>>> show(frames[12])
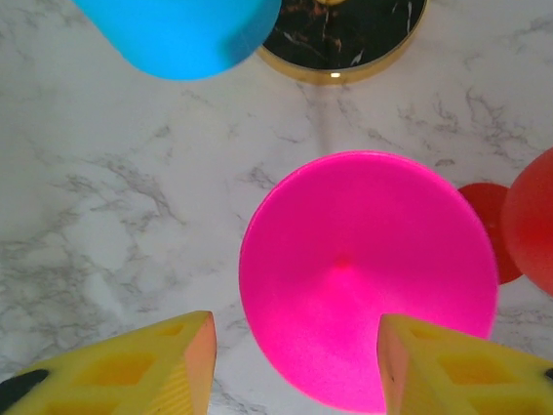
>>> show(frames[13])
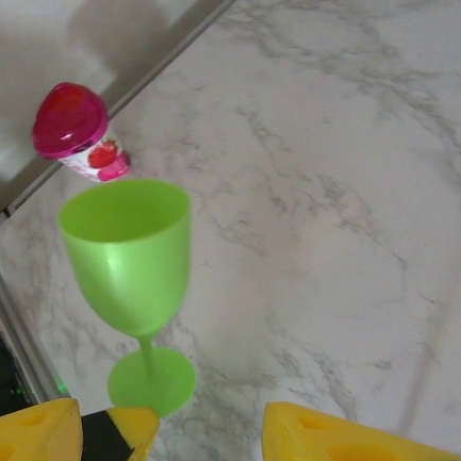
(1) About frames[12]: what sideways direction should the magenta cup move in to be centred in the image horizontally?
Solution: left
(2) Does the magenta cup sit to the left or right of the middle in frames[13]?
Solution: left
